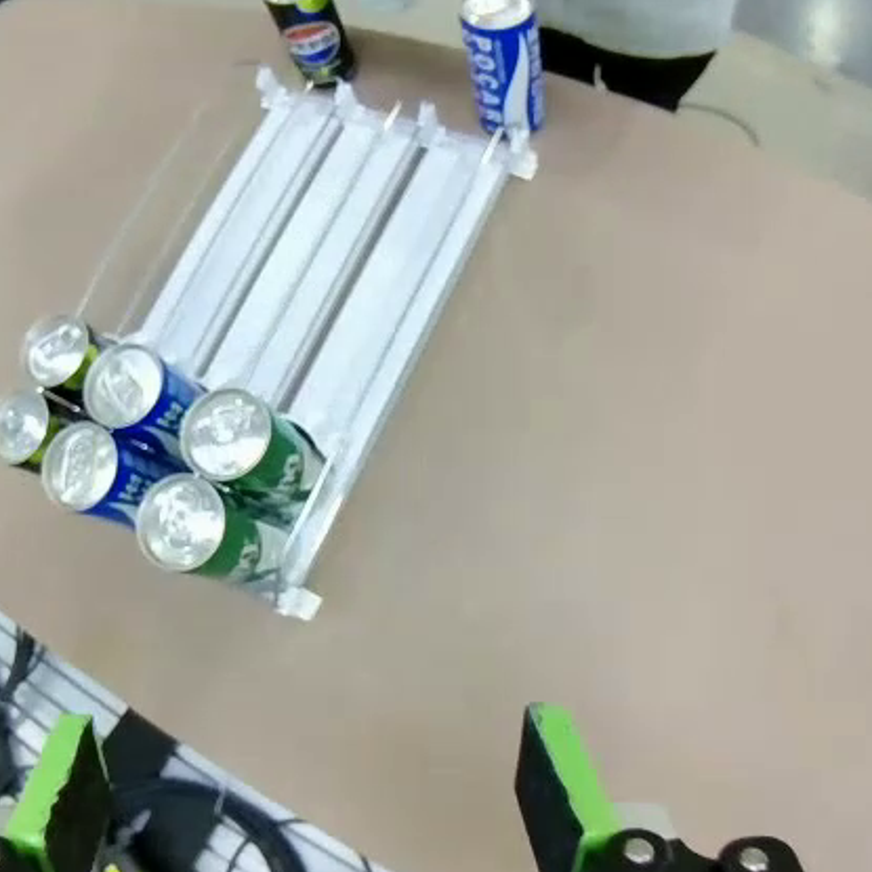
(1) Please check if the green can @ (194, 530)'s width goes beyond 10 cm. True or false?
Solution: false
